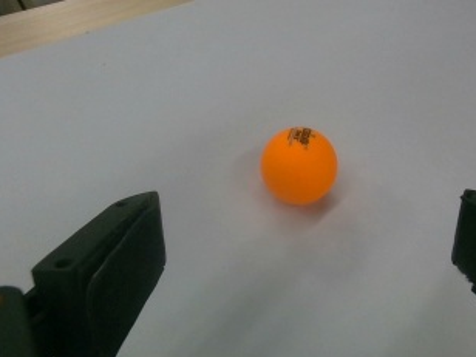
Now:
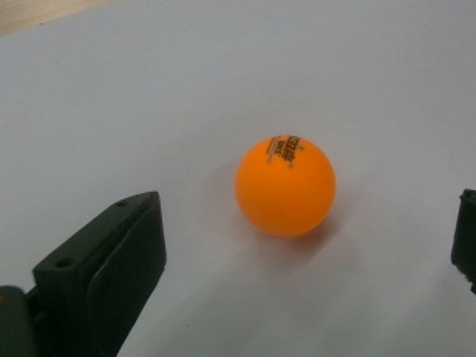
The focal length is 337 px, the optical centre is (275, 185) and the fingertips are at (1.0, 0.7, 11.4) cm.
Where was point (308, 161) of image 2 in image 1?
[318, 146]
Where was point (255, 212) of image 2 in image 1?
[277, 184]
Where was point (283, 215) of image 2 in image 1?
[299, 186]
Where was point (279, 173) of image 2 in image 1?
[297, 153]
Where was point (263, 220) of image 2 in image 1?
[283, 190]
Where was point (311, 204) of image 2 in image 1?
[319, 178]
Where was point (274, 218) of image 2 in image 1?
[292, 188]
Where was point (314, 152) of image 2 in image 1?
[322, 139]
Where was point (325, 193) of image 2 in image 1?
[330, 170]
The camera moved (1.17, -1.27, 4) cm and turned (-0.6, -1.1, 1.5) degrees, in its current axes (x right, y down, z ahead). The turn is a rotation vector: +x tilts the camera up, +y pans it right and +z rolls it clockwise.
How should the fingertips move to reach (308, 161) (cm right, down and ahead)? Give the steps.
Same point in image 1: (318, 146)
Lens distortion: small
Corrected for the turn = (318, 146) rotated by (0.6, 1.1, -1.5) degrees = (324, 141)
Shift in y = 141 - 161 = -20 px
Pixels from centre = 141 - 185 = -44 px
Depth = (focal length * move down - pixels from centre * move ahead) / shift = (337 * (-1.27) - (-44) * 4) / (-20) = (-427.99 - (-176)) / (-20) = -251.99 / (-20) = 12.6 cm
Right of the camera = (x - centre x) * depth / focal length = (308 - 275) * 12.6 / 337 = 1.2 cm
Down from the camera = (y - centre y) * depth / focal length = (161 - 185) * 12.6 / 337 = -0.9 cm
Offset = (right, down, depth) - fingertips = (1.2, -0.9, 12.6) - (1.0, 0.7, 11.4) = (0.2, -1.6, 1.2) cm
Between the fingers? no
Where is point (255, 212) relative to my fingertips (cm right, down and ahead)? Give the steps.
Same point in image 1: (277, 184)
Lens distortion: small
Corrected for the turn = (277, 184) rotated by (0.6, 1.1, -1.5) degrees = (283, 180)
Shift in y = 180 - 212 = -32 px
Pixels from centre = 180 - 185 = -5 px
Depth = (focal length * move down - pixels from centre * move ahead) / shift = (337 * (-1.27) - (-5) * 4) / (-32) = (-427.99 - (-20)) / (-32) = -407.99 / (-32) = 12.7 cm
Right of the camera = (x - centre x) * depth / focal length = (255 - 275) * 12.7 / 337 = -0.8 cm
Down from the camera = (y - centre y) * depth / focal length = (212 - 185) * 12.7 / 337 = 1.0 cm
Offset = (right, down, depth) - fingertips = (-0.8, 1.0, 12.7) - (1.0, 0.7, 11.4) = (-1.8, 0.3, 1.3) cm
Between the fingers? maybe
